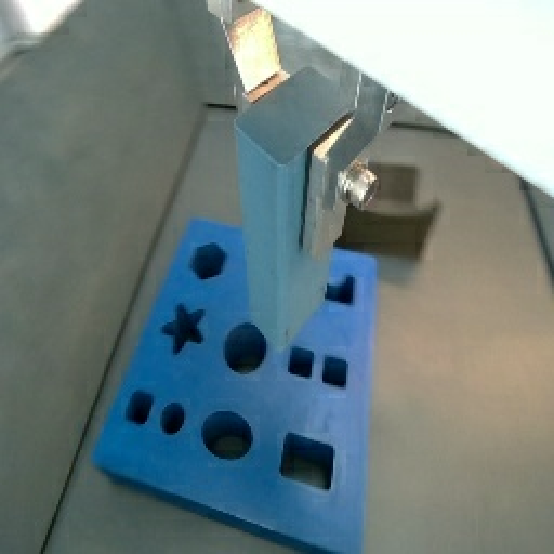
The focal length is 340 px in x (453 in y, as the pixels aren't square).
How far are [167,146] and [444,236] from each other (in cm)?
41.9

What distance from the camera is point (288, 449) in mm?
316

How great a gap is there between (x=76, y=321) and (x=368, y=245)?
35.4cm

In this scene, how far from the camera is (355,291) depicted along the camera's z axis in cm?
36.4

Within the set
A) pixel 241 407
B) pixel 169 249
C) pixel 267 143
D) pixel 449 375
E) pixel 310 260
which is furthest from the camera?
pixel 169 249

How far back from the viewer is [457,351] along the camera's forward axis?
38.3 cm

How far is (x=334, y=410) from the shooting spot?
0.304 metres

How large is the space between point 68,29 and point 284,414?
0.409 meters

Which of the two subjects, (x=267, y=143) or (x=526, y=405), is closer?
(x=267, y=143)

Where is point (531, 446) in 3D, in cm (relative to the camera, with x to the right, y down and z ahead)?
(25.8, 12.4, 33.2)

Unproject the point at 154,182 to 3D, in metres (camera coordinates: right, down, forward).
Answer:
(-0.168, -0.105, 0.490)

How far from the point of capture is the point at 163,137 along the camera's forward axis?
51.8 centimetres

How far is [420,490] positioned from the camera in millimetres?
316

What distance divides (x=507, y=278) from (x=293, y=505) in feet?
1.165

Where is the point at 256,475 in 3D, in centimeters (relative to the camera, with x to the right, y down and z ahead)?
(-1.2, 12.1, 27.9)

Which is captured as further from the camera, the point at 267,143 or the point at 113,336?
the point at 113,336

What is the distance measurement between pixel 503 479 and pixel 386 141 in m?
0.404

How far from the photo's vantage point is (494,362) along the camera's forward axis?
1.232 feet

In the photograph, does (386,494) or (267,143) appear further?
(386,494)

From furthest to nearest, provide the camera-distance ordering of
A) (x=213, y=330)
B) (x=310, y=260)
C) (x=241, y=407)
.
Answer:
(x=213, y=330) > (x=241, y=407) > (x=310, y=260)

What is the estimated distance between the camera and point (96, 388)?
0.362 meters

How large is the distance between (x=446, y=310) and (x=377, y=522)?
20.8 cm

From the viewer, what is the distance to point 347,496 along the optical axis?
10.63 inches
